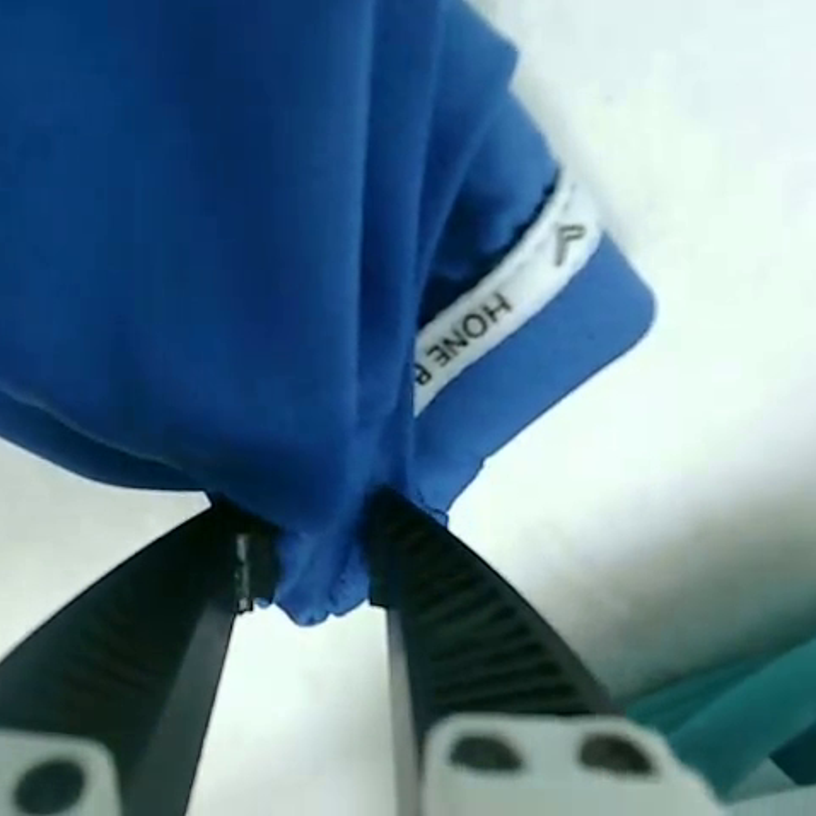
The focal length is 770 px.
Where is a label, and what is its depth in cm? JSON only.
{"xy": [487, 323], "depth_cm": 11.1}
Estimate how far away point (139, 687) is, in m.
0.088
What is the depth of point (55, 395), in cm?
12.0
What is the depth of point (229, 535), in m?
0.120
